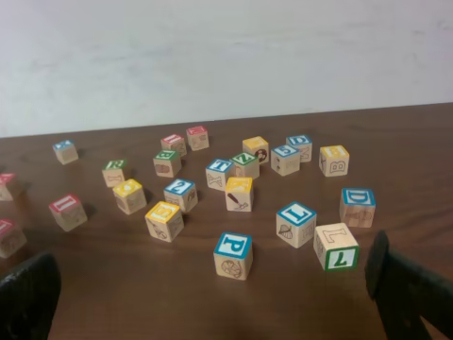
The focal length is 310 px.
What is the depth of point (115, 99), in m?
0.620
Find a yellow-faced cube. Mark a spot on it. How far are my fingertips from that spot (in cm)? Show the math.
Where the fingertips would meet: pixel (210, 281), depth ≈ 9.5 cm
Yellow-faced cube: pixel (164, 216), depth ≈ 33.6 cm
Ahead = object depth - fingertip depth = 33.6 - 9.5 = 24.1 cm
Right of the fingertips ≈ -5.1 cm
Down from the fingertips ≈ 1.8 cm
Distance = √(ahead² + right² + down²) = √(24.1² + (-5.1)² + 1.8²) = 24.7 cm
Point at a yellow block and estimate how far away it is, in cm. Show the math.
Pixel: (129, 185)
Opposite edges: (116, 193), (137, 182)
Size in pixels = √((137 - 116)² + (193 - 182)²) = 24 px
Real size ≈ 2.9 cm
Depth = focal length × real size / size in pixels = 310 × 2.9 / 24 = 37.5 cm
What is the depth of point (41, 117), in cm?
65.3
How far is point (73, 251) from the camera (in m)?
0.350
